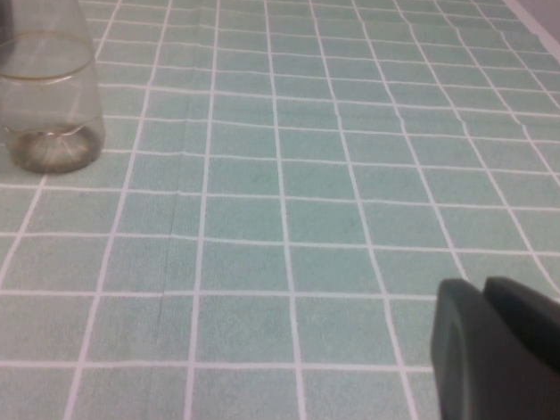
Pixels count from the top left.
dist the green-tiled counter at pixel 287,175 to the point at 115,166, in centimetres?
11.3
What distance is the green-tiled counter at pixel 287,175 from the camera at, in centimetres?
36.5
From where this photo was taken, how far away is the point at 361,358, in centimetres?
26.1
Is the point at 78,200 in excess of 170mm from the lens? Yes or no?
yes
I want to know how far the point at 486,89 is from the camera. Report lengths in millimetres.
482
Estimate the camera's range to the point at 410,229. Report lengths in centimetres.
33.5
